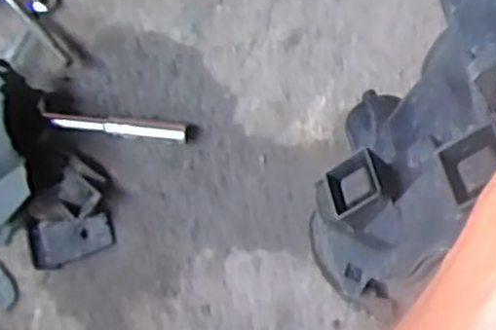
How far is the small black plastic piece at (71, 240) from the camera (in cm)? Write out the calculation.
Edges: (29, 247), (115, 235)
Real span ≈ 7.1 cm
Span in the image = √((115 - 29)² + (247 - 235)²) = 87 px
Focal length ≈ 700 px
Depth = focal length · real span / span in the image = 700 · 7.1 / 87 = 57.1 cm
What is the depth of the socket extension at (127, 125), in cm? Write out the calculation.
Edges: (45, 118), (192, 133)
Real span ≈ 12.2 cm
Span in the image = √((192 - 45)² + (133 - 118)²) = 148 px
Depth = focal length · real span / span in the image = 700 · 12.2 / 148 = 57.7 cm
